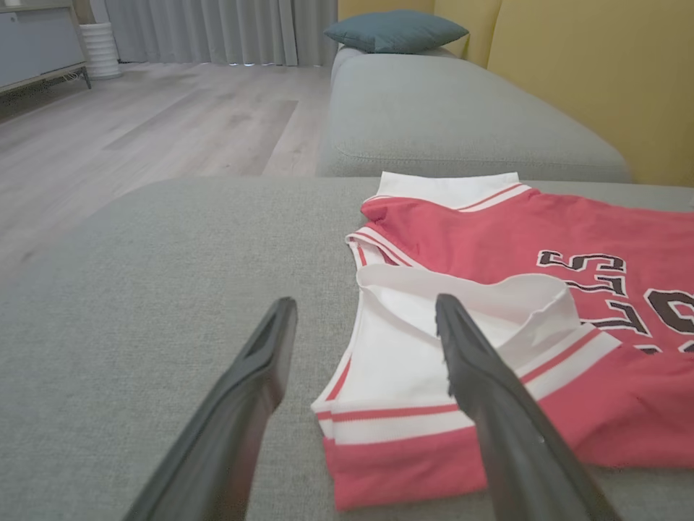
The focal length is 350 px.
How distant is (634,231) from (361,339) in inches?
10.19

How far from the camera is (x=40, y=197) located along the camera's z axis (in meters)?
1.17

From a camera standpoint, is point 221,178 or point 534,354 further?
point 221,178

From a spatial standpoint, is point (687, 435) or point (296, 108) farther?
point (296, 108)

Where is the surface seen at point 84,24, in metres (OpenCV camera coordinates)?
(-1.871, -1.684, 2.561)

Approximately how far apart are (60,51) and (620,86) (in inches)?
114.75

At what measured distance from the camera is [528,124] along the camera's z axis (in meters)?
0.64

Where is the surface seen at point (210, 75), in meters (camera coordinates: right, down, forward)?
(-1.069, -1.454, 2.859)

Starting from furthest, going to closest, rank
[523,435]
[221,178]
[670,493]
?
[221,178] → [670,493] → [523,435]

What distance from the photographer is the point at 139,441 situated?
6.52 inches

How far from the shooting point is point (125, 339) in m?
0.22

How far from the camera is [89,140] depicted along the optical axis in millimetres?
1623

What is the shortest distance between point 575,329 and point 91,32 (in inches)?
135.38

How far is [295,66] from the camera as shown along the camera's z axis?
329.5 cm

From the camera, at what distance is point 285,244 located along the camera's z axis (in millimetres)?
289

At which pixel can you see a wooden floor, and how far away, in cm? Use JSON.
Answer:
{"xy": [83, 145], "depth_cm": 156.2}

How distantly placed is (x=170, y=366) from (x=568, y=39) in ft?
3.63

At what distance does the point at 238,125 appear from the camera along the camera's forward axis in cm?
181.6
